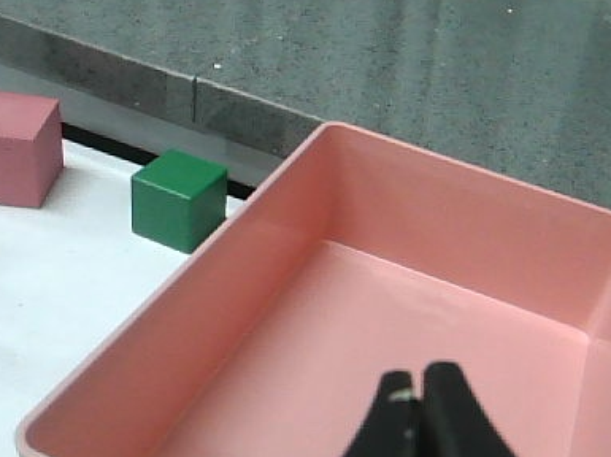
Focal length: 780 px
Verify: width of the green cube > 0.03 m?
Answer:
yes
